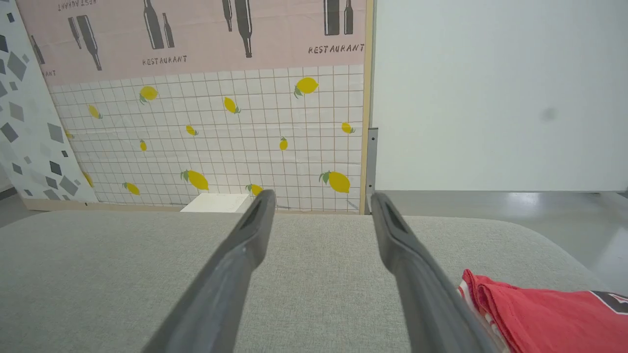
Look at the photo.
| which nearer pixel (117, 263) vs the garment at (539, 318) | garment at (539, 318) |
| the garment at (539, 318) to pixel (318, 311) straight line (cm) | 20 |
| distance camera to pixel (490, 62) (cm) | 87 |
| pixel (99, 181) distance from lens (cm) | 110 |
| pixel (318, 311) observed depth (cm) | 26 |
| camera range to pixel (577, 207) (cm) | 104 |
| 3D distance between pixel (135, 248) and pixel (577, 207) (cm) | 160 |
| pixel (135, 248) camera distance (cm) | 37 |
